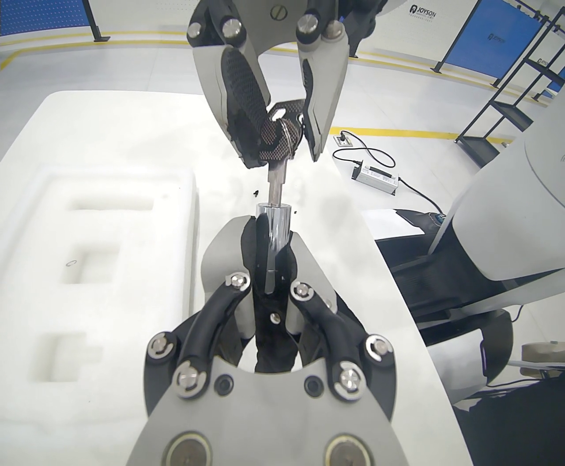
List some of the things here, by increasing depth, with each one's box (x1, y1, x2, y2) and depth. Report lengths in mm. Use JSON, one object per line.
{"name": "small metal ring", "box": [214, 374, 234, 397], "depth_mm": 62}
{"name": "white foam tray", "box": [0, 167, 196, 466], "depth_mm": 224}
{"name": "white power adapter", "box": [351, 164, 399, 195], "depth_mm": 1307}
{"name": "black metal shelf", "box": [458, 136, 499, 168], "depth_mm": 1674}

